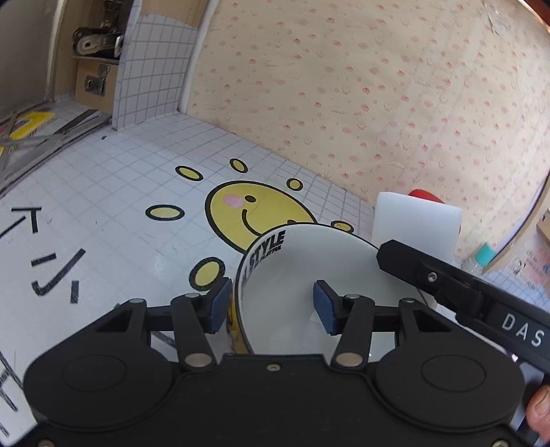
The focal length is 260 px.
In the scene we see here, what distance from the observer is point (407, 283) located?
0.141 metres

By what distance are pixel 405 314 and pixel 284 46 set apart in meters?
0.346

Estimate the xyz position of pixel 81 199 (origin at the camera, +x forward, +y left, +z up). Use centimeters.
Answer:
(17.5, 16.4, 2.3)

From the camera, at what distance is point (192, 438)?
35 millimetres

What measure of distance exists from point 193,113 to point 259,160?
0.516 feet

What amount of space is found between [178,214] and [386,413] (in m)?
0.205

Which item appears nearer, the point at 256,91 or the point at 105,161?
the point at 105,161

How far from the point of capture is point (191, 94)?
14.51 inches

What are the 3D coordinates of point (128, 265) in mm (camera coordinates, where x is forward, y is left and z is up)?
(154, 99, -27)

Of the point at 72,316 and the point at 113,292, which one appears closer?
the point at 72,316

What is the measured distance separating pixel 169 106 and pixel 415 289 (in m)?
0.409

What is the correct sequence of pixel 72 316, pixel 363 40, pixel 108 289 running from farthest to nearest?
pixel 363 40, pixel 108 289, pixel 72 316

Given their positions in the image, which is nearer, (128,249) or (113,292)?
(113,292)

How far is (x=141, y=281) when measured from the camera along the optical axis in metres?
0.149

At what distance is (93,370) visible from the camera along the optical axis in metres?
0.046

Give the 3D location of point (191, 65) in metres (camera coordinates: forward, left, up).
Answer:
(0.338, 0.130, 0.258)

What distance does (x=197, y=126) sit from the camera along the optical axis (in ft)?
1.192

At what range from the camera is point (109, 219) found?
0.175m

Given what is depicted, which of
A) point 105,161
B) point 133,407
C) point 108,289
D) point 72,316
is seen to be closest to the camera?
point 133,407

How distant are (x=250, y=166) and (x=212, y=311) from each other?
0.829 ft

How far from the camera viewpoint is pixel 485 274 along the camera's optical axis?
1.078ft

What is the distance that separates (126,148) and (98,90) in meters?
0.157

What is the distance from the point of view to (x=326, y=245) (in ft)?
0.499
